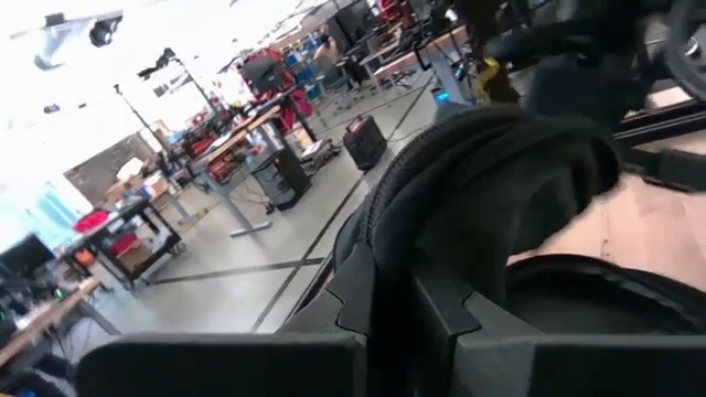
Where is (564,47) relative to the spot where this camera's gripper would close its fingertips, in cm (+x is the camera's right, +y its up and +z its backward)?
(13.6, 12.7, -13.8)

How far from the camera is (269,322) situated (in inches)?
90.64

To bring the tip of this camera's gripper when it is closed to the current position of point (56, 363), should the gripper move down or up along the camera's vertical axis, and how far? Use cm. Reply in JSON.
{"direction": "down", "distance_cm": 118.3}

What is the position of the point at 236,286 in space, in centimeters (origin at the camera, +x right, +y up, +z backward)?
(-101.6, -72.4, -304.0)

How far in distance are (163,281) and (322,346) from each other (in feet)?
15.404

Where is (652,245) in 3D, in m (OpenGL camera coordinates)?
(0.364, -0.054, -0.432)

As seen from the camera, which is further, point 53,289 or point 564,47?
point 53,289

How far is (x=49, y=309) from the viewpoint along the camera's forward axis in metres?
2.413

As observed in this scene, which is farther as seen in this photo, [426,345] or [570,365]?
[426,345]

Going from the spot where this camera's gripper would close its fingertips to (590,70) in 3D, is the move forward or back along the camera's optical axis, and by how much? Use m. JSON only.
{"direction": "forward", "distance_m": 0.132}

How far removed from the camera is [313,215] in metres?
3.443

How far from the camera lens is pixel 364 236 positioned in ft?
0.339

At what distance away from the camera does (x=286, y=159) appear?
3944 mm

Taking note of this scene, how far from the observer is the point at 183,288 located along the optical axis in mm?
3596

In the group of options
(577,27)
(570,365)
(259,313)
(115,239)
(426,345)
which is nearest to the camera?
(570,365)

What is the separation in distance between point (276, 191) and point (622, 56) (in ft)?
12.575

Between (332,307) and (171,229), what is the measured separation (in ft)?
17.071

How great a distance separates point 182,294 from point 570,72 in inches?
151.60

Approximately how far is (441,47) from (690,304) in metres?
2.294

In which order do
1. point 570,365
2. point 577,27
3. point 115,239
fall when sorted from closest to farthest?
point 570,365 < point 577,27 < point 115,239

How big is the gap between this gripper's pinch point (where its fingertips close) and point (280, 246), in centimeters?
322.6

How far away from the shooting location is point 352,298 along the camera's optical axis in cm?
7.1

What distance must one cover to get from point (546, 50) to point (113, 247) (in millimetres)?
4983

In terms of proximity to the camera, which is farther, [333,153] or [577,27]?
[333,153]

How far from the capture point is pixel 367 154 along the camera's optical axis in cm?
361.3

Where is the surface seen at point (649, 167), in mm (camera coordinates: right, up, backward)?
(212, 25, -254)

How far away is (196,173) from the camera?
368.4 centimetres
